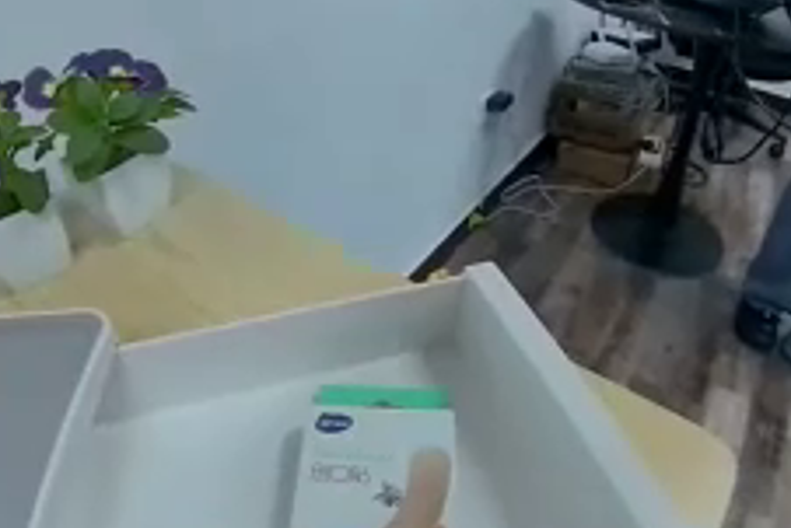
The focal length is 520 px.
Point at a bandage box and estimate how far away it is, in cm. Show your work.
Pixel: (372, 498)
Endpoints: (290, 515), (448, 507)
Span in the image = √((448 - 290)² + (515 - 507)²) = 158 px
True span ≈ 6.5 cm
Depth = focal length × true span / span in the image = 520 × 6.5 / 158 = 21.4 cm
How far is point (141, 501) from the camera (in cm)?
22.1
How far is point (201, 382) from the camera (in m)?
0.254
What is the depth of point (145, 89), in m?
0.352
